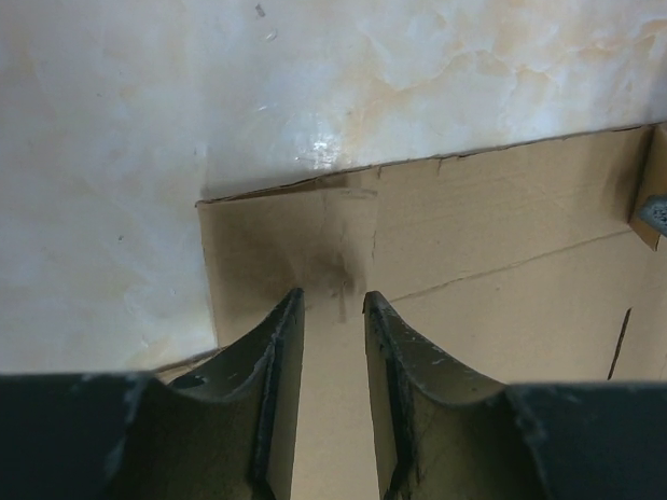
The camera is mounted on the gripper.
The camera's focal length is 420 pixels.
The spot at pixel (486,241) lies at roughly 0.194 metres from the camera.
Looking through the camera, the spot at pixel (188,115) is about 0.123 metres away.
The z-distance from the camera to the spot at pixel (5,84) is 0.103 metres.
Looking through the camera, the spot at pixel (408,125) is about 0.155 metres away.
